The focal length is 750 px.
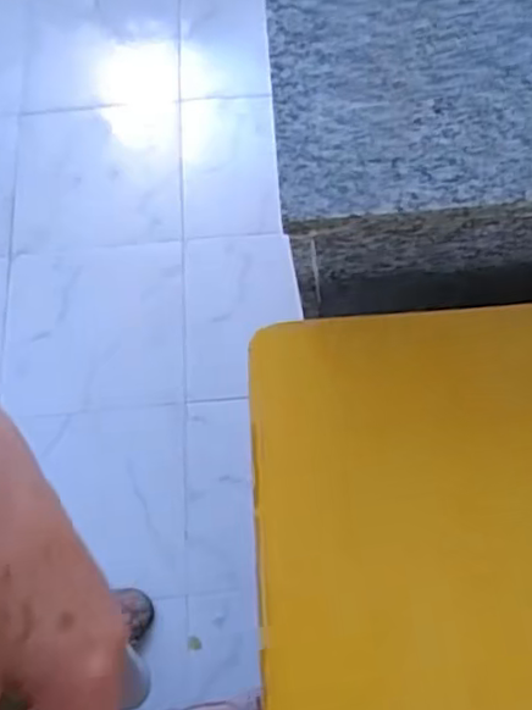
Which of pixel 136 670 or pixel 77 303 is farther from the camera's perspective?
pixel 77 303

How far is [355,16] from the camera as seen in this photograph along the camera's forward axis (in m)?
0.436

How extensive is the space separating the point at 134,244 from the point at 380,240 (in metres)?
1.013

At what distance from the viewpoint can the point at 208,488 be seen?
120.3 cm

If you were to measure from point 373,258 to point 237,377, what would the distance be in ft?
2.779

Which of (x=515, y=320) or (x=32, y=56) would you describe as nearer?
(x=515, y=320)

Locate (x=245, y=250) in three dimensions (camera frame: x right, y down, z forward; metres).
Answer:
(-0.027, -0.181, 1.331)

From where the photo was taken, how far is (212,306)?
4.407 ft

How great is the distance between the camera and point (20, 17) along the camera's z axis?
5.439ft

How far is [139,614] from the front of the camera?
112.7 cm

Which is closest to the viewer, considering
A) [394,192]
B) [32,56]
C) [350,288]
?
[394,192]

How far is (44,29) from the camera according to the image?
64.76 inches

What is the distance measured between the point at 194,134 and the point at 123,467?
0.644 m

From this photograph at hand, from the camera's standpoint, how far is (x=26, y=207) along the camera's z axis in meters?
1.475

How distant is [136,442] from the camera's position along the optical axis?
48.98 inches

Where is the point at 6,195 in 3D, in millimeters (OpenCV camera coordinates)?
(-473, -297, 1495)

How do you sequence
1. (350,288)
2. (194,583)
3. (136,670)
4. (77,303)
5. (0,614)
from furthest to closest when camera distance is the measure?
(77,303) > (194,583) > (136,670) > (350,288) > (0,614)

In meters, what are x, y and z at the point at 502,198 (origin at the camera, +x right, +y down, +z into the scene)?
(0.126, -0.083, 0.387)

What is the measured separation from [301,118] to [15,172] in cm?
119.8

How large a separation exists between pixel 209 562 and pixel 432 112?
2.903 feet

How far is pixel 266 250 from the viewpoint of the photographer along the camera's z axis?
1321 millimetres

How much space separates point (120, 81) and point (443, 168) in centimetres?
131.0

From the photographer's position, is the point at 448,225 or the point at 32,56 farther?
the point at 32,56
